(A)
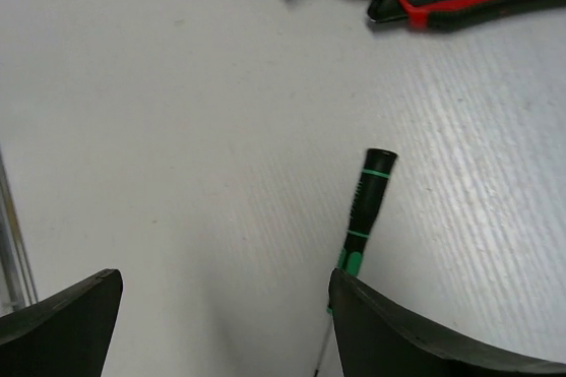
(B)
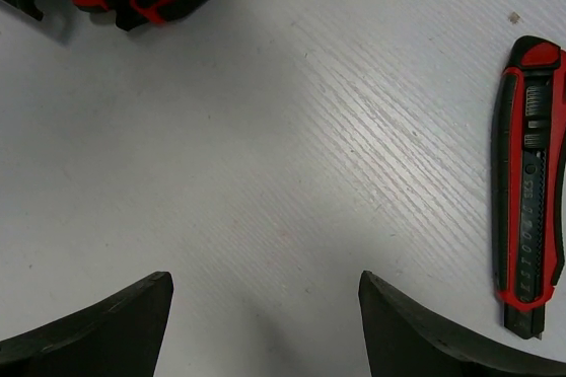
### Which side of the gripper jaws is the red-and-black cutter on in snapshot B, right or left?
right

